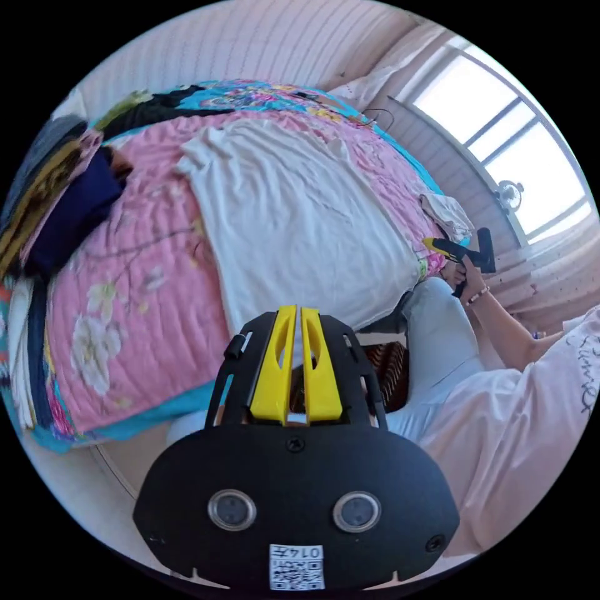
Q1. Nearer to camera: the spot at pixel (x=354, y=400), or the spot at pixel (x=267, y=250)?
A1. the spot at pixel (x=354, y=400)

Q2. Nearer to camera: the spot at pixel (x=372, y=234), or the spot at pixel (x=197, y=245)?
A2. the spot at pixel (x=197, y=245)

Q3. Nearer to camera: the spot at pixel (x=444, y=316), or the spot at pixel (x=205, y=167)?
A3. the spot at pixel (x=205, y=167)

